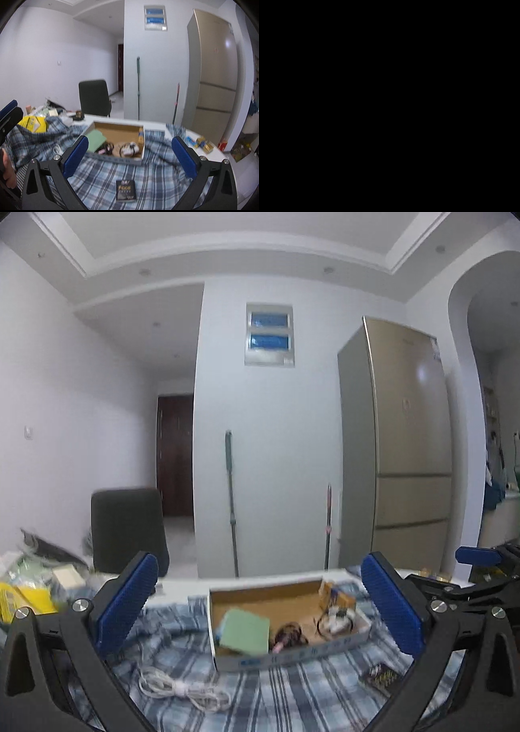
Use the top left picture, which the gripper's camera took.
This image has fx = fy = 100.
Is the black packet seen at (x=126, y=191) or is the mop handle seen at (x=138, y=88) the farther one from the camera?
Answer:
the mop handle
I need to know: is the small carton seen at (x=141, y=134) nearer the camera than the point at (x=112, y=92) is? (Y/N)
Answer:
Y
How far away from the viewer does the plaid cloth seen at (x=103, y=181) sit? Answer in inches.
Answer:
8.6 in
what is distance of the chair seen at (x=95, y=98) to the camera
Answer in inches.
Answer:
46.4 in
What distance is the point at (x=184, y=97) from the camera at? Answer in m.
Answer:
1.282 m
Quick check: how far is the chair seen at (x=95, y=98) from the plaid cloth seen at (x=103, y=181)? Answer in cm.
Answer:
107.0 cm
